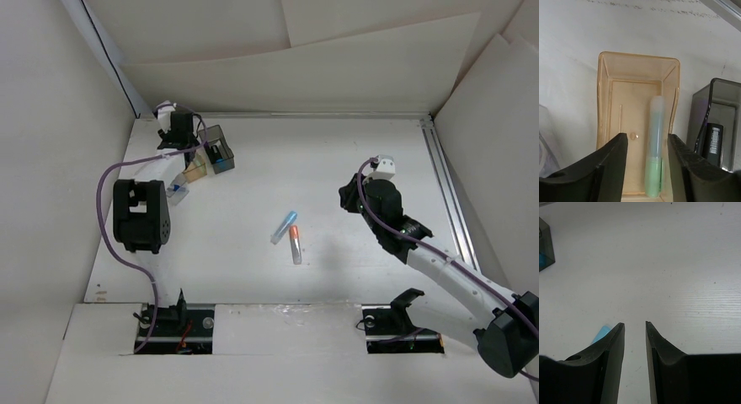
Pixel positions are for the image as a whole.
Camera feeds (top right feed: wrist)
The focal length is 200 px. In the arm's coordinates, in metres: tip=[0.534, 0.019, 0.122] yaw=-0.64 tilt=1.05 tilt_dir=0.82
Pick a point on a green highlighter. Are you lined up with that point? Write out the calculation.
Green highlighter: pixel (655, 118)
Where the gripper would land if lowered straight down: (634, 141)
Offset right in the picture ~ 0.026 m
Offset up in the picture ~ 0.028 m
Picture right, in the arm's axes = (cos(yaw), sin(yaw)) = (cos(-0.64), sin(-0.64)) = (0.802, -0.597)
Picture up, in the arm's axes = (-sin(yaw), cos(yaw)) = (0.597, 0.802)
Move = offset right * picture right + offset up * picture up = 0.026 * (0.802, -0.597) + 0.028 * (0.597, 0.802) = (0.038, 0.007) m
Target = tip + move = (0.534, 0.019) + (0.038, 0.007) = (0.572, 0.026) m
Distance to move = sqrt(0.038**2 + 0.007**2) = 0.039 m
Lined up (within 0.02 m)? 0.039 >= 0.02, so no
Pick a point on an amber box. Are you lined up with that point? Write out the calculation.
Amber box: pixel (607, 93)
Where the gripper would land if lowered straight down: (634, 141)
Offset right in the picture ~ -0.035 m
Offset up in the picture ~ 0.059 m
Picture right, in the arm's axes = (cos(yaw), sin(yaw)) = (cos(-0.64), sin(-0.64)) = (0.802, -0.597)
Picture up, in the arm's axes = (-sin(yaw), cos(yaw)) = (0.597, 0.802)
Move = offset right * picture right + offset up * picture up = -0.035 * (0.802, -0.597) + 0.059 * (0.597, 0.802) = (0.007, 0.068) m
Target = tip + move = (0.534, 0.019) + (0.007, 0.068) = (0.541, 0.087) m
Distance to move = sqrt(0.007**2 + 0.068**2) = 0.068 m
Lined up (within 0.02 m)? 0.068 >= 0.02, so no
